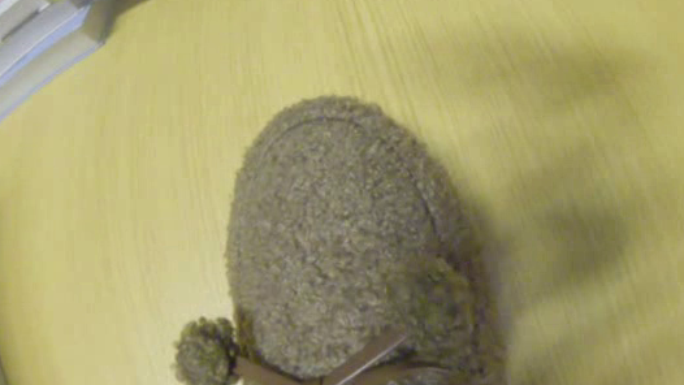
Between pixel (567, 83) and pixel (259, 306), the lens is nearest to pixel (259, 306).
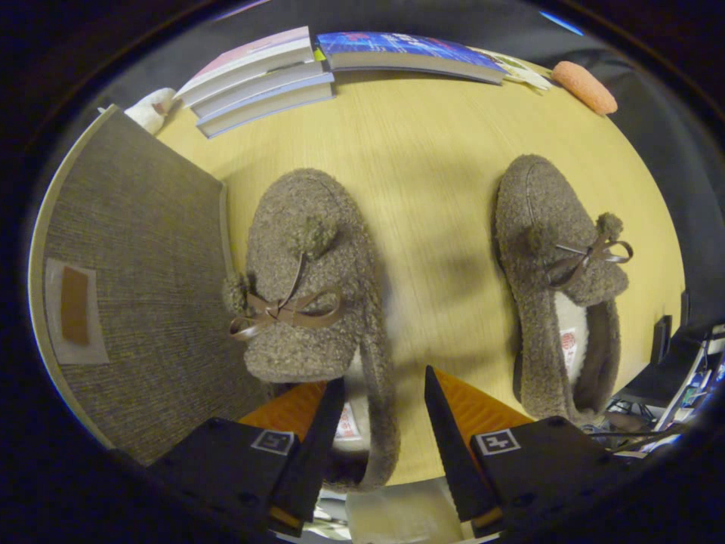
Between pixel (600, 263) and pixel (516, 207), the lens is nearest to pixel (600, 263).
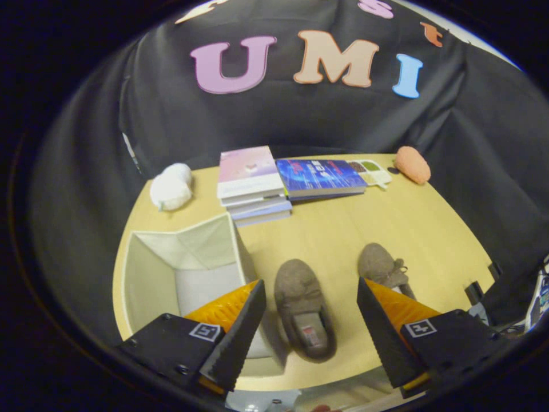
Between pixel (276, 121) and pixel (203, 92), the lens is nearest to pixel (203, 92).
